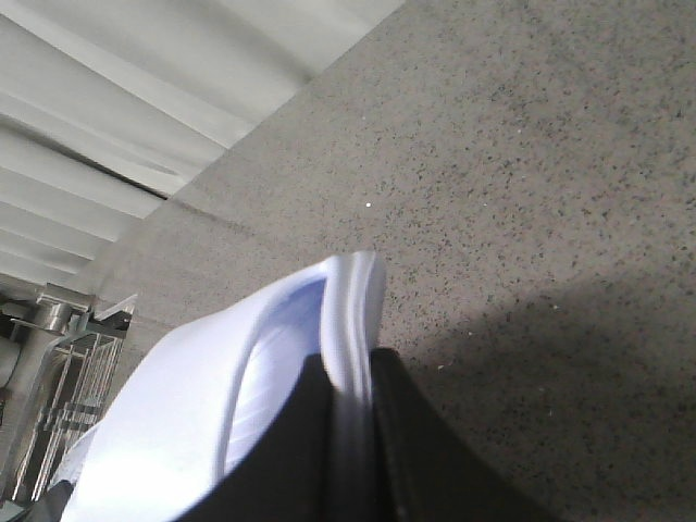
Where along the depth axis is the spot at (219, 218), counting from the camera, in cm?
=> Approximately 70.8cm.
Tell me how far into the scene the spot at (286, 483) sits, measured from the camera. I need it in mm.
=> Approximately 69mm.
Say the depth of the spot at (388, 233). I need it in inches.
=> Approximately 16.1in.
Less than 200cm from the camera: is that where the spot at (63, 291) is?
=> Yes.
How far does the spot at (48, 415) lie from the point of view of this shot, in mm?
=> Approximately 1061mm.
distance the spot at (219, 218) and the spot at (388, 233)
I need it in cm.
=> Approximately 36.3cm.
